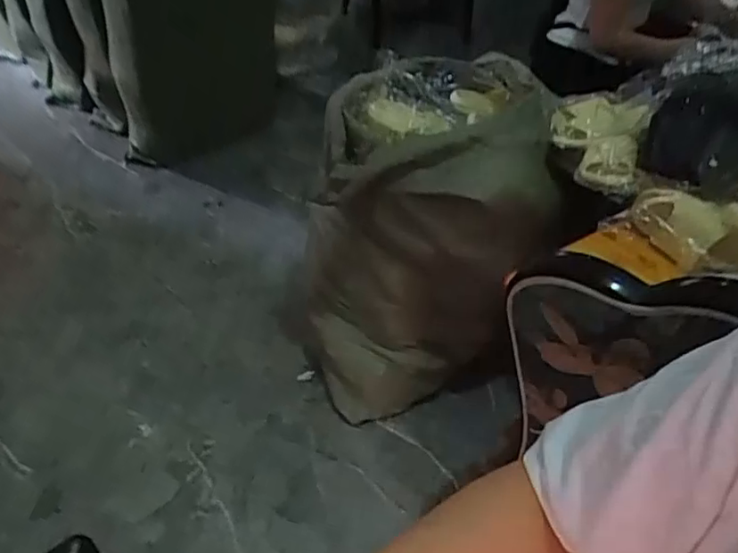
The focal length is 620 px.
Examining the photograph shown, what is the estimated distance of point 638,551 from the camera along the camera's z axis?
0.342 metres

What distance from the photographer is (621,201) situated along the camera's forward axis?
107.1cm

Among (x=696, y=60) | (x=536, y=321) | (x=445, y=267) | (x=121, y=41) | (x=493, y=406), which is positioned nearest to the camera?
(x=536, y=321)

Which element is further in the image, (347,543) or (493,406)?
(493,406)

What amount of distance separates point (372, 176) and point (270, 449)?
70.6 centimetres

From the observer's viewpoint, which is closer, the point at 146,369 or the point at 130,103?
the point at 146,369

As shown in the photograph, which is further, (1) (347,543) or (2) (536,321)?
(1) (347,543)

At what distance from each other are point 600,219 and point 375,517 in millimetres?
816

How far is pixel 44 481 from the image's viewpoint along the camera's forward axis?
1.390 m

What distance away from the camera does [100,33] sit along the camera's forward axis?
2240mm

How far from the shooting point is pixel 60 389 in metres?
1.635

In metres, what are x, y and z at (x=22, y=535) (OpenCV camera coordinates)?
(-0.727, 0.544, 1.301)

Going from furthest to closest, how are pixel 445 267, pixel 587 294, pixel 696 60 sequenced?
pixel 445 267, pixel 696 60, pixel 587 294

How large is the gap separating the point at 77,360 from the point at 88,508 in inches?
18.37

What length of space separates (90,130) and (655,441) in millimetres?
2656

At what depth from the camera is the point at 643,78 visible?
3.982 feet

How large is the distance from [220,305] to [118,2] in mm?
1065

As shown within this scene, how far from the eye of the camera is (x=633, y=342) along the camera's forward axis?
570mm

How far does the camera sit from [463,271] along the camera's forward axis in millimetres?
1314

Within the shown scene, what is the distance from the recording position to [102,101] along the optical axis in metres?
2.547

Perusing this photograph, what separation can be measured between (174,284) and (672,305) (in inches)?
62.53

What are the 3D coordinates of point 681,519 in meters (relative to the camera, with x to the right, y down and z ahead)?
(0.155, 0.121, 0.307)

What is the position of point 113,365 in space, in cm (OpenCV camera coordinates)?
(-69.4, 24.1, 168.3)
